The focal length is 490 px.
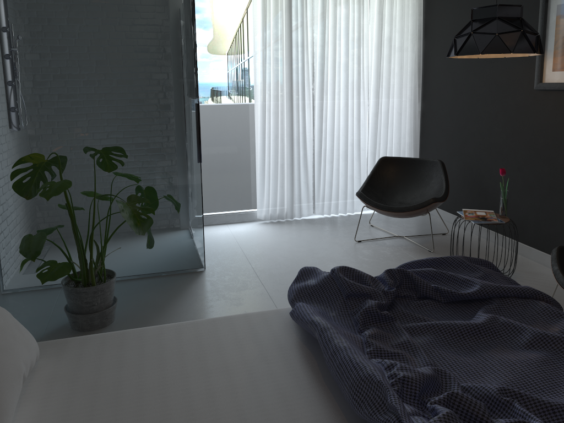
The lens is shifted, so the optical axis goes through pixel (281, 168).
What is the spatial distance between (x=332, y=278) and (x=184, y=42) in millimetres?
2165

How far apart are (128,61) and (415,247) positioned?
9.02 ft

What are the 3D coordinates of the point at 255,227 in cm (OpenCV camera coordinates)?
(-26, 59, 482)

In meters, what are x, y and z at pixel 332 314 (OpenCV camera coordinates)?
(0.19, 0.55, 1.83)

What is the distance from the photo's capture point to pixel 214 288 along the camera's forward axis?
3392 mm

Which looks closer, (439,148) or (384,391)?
(384,391)

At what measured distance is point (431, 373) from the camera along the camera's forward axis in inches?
55.5

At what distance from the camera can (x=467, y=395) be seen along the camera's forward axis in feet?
4.12

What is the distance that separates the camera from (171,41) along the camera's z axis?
11.1 ft

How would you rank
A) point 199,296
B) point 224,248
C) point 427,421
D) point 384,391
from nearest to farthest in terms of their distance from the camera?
point 427,421 < point 384,391 < point 199,296 < point 224,248

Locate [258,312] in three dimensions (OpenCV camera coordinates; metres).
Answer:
(-0.10, 0.62, 2.10)

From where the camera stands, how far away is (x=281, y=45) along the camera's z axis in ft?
15.6

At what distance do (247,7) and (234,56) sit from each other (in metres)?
0.49

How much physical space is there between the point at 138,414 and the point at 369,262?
2645mm

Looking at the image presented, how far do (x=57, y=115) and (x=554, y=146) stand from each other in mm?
3537

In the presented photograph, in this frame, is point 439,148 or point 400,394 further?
point 439,148

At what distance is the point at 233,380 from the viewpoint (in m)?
1.61

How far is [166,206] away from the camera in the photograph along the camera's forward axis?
11.7ft

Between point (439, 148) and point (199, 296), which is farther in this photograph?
point (439, 148)

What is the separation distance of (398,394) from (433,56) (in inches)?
168

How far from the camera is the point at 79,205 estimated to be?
11.2 ft

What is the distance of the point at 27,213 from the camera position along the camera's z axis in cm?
333

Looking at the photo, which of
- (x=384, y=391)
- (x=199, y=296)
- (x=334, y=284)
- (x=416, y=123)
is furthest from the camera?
(x=416, y=123)
